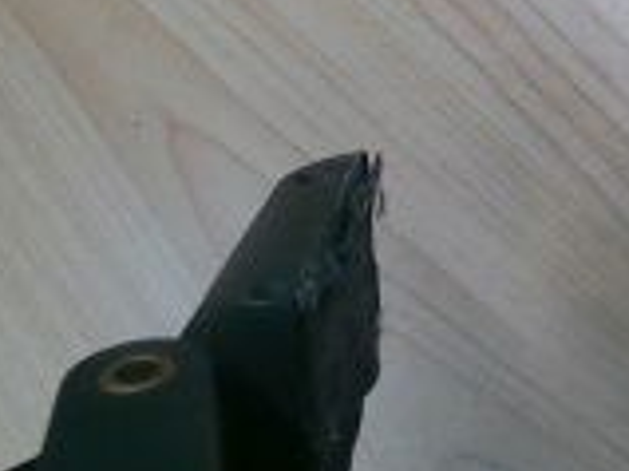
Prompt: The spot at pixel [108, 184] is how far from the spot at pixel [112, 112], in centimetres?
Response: Approx. 1.3 centimetres

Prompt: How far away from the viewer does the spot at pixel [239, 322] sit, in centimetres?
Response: Approx. 7.3 centimetres

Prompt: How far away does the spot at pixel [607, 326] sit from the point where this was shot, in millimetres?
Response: Approx. 120 millimetres

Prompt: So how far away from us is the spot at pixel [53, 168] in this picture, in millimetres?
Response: Approx. 174 millimetres

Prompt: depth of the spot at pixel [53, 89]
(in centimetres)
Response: Approx. 17.5 centimetres

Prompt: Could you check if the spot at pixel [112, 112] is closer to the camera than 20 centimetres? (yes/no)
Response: Yes

